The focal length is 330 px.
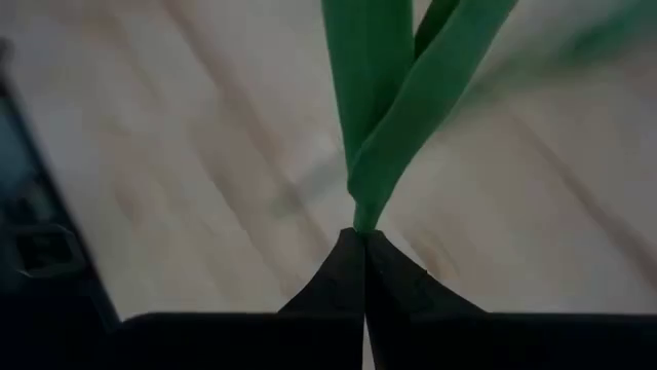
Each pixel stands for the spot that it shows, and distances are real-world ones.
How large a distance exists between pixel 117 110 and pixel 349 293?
12.67 inches

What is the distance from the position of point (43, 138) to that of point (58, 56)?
0.281 feet

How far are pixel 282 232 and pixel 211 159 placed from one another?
83 mm

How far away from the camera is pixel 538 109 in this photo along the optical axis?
0.590 feet

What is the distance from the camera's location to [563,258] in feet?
0.565

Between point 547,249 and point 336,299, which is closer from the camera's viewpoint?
point 336,299

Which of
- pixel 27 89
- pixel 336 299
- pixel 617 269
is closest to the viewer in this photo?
pixel 336 299

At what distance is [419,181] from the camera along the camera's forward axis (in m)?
0.201

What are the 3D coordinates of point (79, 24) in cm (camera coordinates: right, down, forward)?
(-25.1, -16.1, 32.7)

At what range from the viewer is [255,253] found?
0.787 feet

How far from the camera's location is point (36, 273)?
26.5 cm

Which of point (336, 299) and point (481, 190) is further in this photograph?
point (481, 190)

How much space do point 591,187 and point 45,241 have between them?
40.1cm

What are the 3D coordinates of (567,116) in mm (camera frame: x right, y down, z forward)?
(125, -37, 175)

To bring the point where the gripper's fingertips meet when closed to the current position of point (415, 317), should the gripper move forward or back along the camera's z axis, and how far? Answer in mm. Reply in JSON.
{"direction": "back", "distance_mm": 53}

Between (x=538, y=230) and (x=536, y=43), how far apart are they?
0.103 metres

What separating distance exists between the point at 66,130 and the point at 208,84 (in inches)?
7.05

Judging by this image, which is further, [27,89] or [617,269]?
[27,89]

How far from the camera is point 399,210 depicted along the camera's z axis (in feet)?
0.670

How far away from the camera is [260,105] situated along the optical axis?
24.5 centimetres

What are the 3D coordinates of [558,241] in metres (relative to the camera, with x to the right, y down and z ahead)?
(0.119, 0.029, 0.173)

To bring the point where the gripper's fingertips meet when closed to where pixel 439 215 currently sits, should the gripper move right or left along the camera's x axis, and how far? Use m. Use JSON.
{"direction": "right", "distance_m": 0.053}

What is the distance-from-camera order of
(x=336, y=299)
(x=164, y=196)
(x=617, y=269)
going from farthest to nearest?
1. (x=164, y=196)
2. (x=617, y=269)
3. (x=336, y=299)

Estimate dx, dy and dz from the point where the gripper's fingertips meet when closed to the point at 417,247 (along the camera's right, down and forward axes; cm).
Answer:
(4.1, 1.8, 9.0)

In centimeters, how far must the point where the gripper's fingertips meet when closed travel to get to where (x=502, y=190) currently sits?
11.4

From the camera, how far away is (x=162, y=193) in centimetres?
27.5

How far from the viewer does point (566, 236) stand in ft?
0.566
